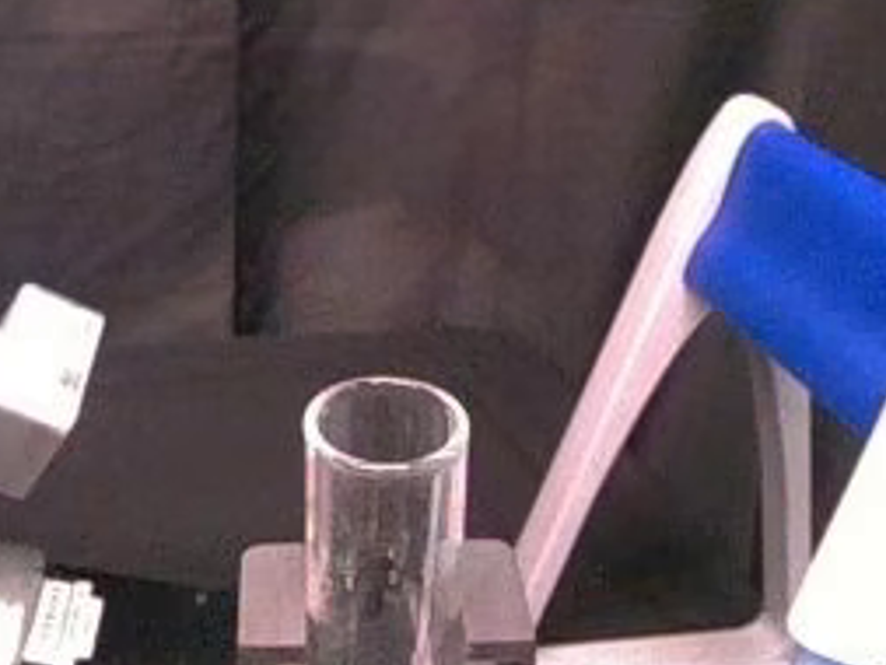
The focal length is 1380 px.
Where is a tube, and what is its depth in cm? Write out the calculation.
Position in the image: (372, 544)
Edge pixels: (306, 623), (460, 623)
Size in the image = 460 - 306 = 154 px
Real size ≈ 1.8 cm
Depth = focal length * real size / size in the image = 1380 * 1.8 / 154 = 16.1 cm
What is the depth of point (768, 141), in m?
0.511
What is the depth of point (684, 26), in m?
0.886
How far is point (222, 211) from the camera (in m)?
0.866
